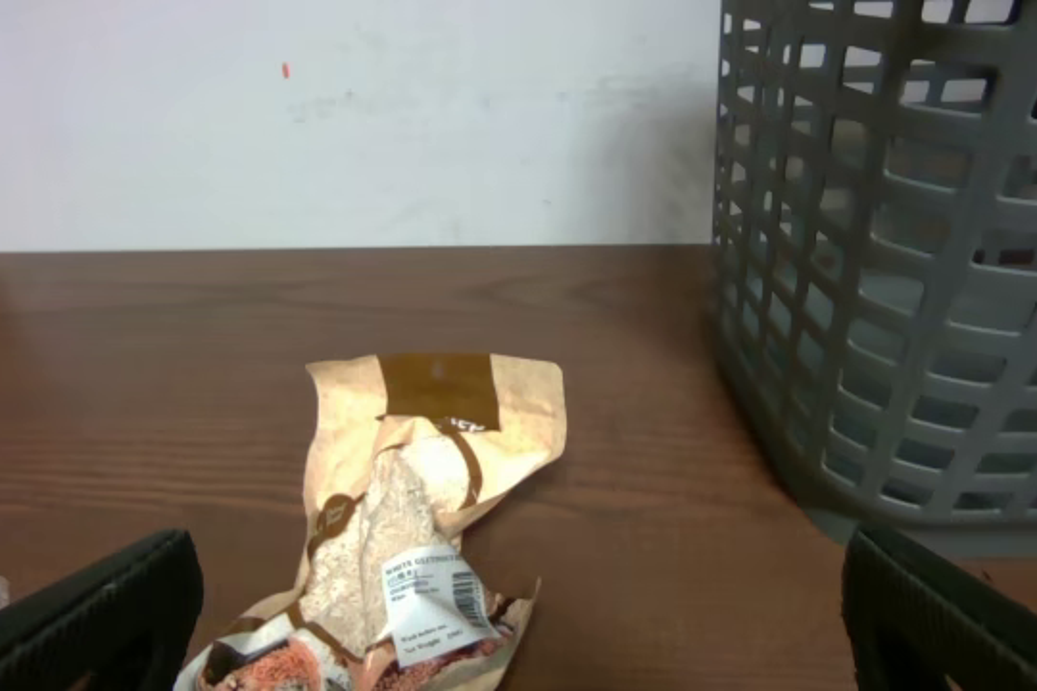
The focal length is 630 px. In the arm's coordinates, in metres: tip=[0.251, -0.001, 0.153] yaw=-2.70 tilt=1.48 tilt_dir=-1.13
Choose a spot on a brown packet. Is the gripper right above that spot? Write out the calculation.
Brown packet: pixel (440, 428)
Spot straight below the gripper: below the image
Error right in the image ≈ -0.031 m
Error up in the image ≈ 0.196 m
Image right, in the arm's axes = (cos(yaw), sin(yaw)) = (cos(-2.70), sin(-2.70)) = (-0.904, -0.427)
Image up, in the arm's axes = (-sin(yaw), cos(yaw)) = (0.427, -0.904)
Move = error right × image right + error up × image up = -0.031 × (-0.904, -0.427) + 0.196 × (0.427, -0.904) = (0.112, -0.164) m
Target = tip + move = (0.251, -0.001) + (0.112, -0.164) = (0.363, -0.165) m
Length of the move = √(0.112² + (-0.164)²) = 0.199 m
Lined up (within 0.02 m)? 0.199 ≥ 0.02, so no
